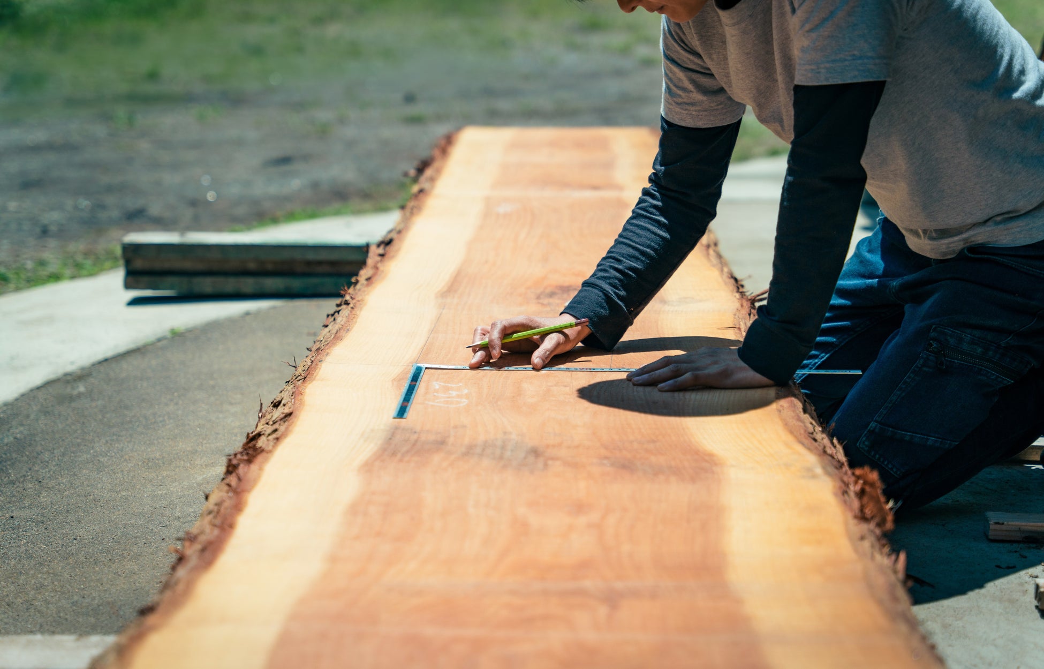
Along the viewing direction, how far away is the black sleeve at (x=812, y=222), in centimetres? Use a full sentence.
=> The black sleeve at (x=812, y=222) sits 169.3 cm from the camera.
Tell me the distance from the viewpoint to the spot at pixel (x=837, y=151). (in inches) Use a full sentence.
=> Measured from the camera, the spot at pixel (x=837, y=151) is 65.0 in away.
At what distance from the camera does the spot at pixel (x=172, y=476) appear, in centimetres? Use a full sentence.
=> From the lens, the spot at pixel (x=172, y=476) is about 231.9 cm away.
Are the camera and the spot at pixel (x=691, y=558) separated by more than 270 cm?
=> nope
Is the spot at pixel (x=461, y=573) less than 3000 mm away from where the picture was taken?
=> yep
